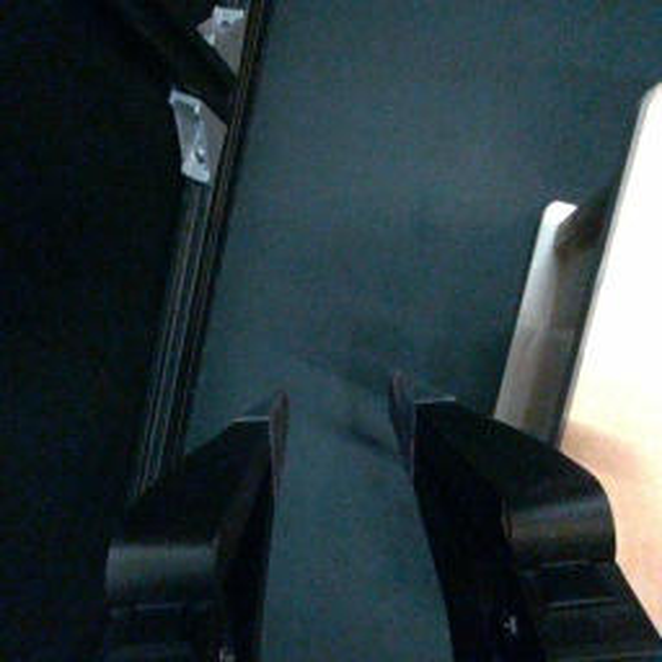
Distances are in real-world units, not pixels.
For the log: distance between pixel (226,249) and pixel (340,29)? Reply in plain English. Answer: Around 209 mm, point to point.
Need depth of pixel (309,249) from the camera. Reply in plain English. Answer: 424 mm or so.
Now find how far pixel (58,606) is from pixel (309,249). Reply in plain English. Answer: They're about 353 mm apart.
